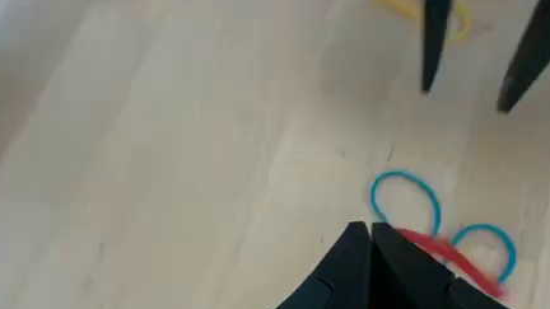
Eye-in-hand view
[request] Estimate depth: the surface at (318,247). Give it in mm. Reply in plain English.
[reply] 200 millimetres.
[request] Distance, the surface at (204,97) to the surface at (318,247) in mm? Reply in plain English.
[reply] My estimate is 105 millimetres.
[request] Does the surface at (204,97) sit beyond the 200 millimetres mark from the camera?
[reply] yes
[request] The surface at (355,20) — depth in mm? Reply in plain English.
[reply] 242 millimetres.
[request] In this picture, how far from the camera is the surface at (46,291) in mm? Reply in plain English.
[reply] Maybe 209 millimetres.
